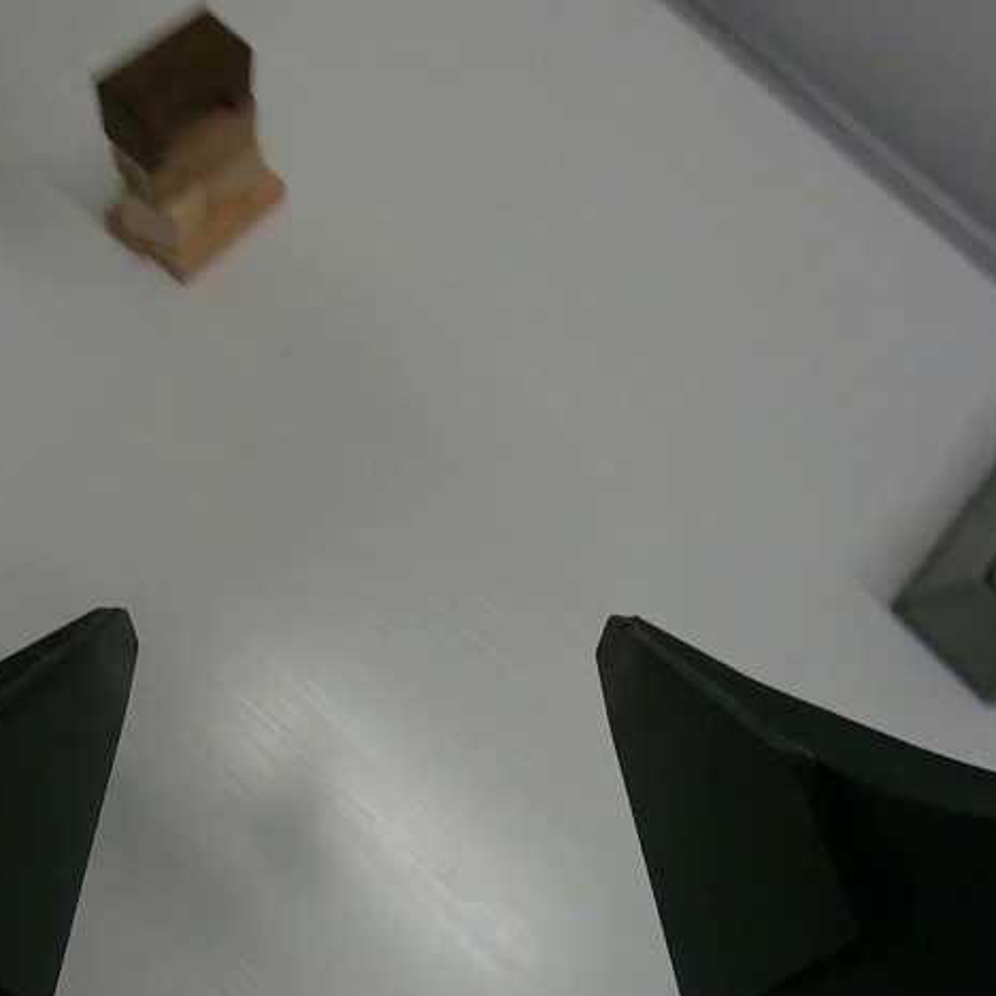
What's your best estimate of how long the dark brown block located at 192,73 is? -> It's 6.6 centimeters long.
